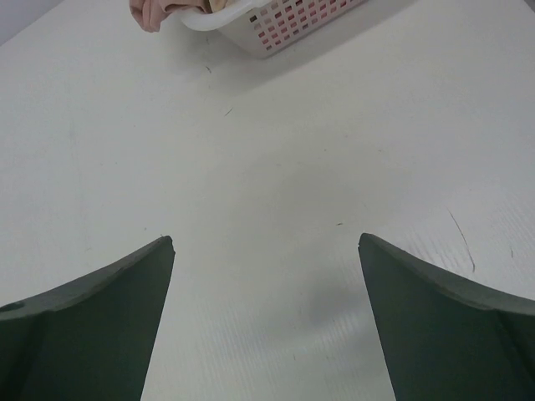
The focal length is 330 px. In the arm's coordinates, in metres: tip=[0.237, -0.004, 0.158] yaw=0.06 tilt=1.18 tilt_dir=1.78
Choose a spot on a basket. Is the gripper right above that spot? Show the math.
Basket: pixel (292, 25)
Where the gripper would land: (325, 268)
Offset right in the picture ≈ -0.012 m
Offset up in the picture ≈ 0.228 m
Picture right, in the arm's axes = (cos(yaw), sin(yaw)) = (cos(0.06), sin(0.06)) = (0.998, 0.060)
Picture up, in the arm's axes = (-sin(yaw), cos(yaw)) = (-0.060, 0.998)
Move = offset right × picture right + offset up × picture up = -0.012 × (0.998, 0.060) + 0.228 × (-0.060, 0.998) = (-0.026, 0.227) m
Goal = tip + move = (0.237, -0.004) + (-0.026, 0.227) = (0.211, 0.223) m
Length of the move = √((-0.026)² + 0.227²) = 0.228 m
Lined up (within 0.02 m)? 0.228 ≥ 0.02, so no
